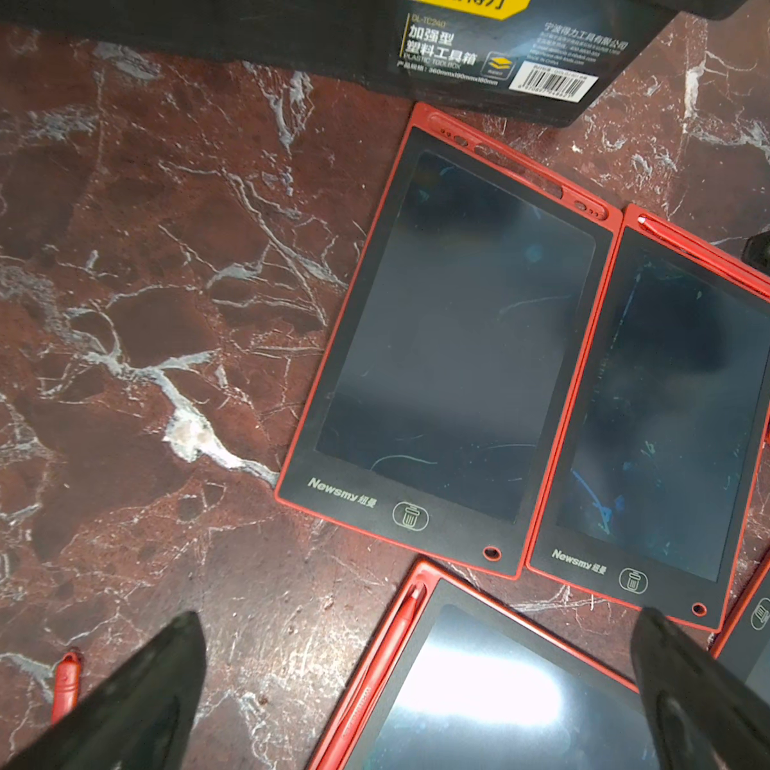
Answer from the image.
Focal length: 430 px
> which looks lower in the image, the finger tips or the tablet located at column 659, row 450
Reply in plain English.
The finger tips are lower in the image.
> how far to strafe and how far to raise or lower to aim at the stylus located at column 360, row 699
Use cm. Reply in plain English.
Translate 2.9 centimeters left and 15.1 centimeters down.
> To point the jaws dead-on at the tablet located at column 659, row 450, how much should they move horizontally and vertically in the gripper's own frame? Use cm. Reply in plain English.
The gripper should go 15.3 centimeters right and 7.1 centimeters down.
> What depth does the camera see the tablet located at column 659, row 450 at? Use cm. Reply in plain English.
Somewhere near 27.3 centimeters.
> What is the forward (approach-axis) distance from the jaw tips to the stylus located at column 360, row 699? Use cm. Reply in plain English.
Roughly 6.8 centimeters.
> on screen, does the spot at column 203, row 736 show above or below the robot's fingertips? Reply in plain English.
The spot at column 203, row 736 appears below the robot's fingertips in the image.
